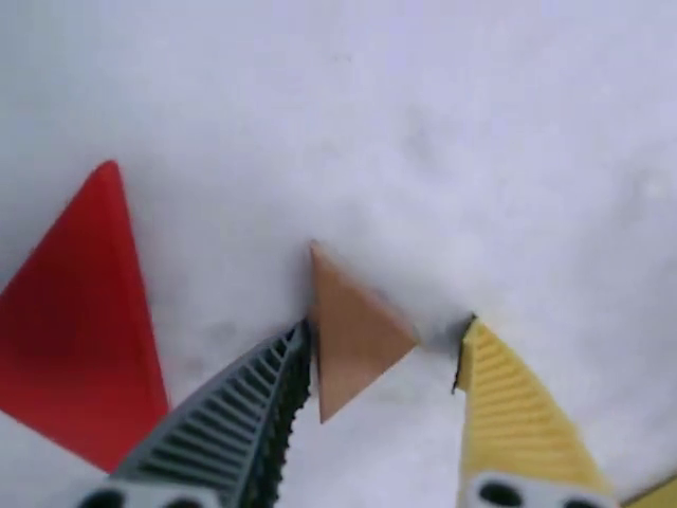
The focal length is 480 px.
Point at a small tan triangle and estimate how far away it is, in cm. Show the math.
Pixel: (353, 339)
Edge pixels: (315, 332), (407, 323)
Size in the image = sqrt((407 - 315)**2 + (332 - 323)**2) = 92 px
Physical size ~ 2.2 cm
Distance = focal length * physical size / size in the image = 480 * 2.2 / 92 = 11.5 cm
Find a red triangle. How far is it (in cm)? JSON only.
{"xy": [79, 339], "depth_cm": 10.7}
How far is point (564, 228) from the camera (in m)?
0.107
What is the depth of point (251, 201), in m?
0.105
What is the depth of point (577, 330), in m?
0.117
